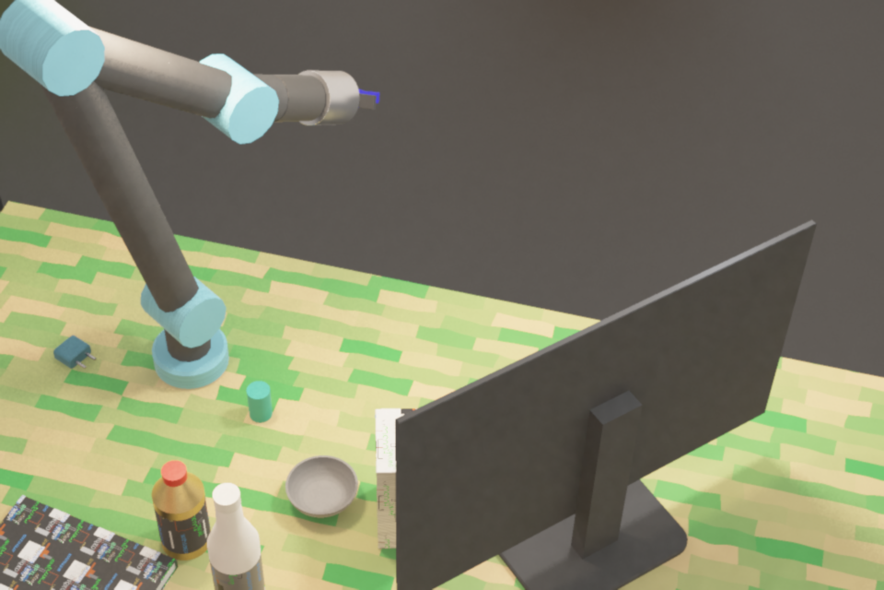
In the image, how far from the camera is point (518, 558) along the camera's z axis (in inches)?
74.79

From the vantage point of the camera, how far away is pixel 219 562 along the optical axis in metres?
1.74

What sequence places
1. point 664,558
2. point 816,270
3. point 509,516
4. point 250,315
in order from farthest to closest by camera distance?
point 816,270
point 250,315
point 664,558
point 509,516

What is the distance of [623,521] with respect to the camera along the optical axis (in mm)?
1940

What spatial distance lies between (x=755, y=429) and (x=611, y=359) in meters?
0.46

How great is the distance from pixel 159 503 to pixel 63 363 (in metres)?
0.37

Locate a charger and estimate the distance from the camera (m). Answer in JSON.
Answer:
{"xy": [73, 352], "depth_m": 2.104}

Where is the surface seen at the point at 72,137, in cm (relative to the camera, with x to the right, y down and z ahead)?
(-41.6, -17.6, 171.2)

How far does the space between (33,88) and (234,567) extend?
2071 mm

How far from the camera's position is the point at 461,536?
1.75m

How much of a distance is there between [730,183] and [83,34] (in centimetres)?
201.9

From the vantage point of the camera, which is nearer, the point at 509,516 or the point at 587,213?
the point at 509,516

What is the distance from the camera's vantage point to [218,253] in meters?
2.27

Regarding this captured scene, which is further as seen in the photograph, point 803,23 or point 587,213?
point 803,23

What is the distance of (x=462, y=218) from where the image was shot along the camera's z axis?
325.2cm

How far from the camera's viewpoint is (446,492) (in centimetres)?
166.3

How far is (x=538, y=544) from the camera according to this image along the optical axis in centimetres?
191.4

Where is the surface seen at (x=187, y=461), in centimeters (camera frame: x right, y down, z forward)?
(-33.5, 21.9, 200.5)

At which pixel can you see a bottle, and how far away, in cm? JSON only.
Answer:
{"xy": [180, 512], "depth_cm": 182.7}
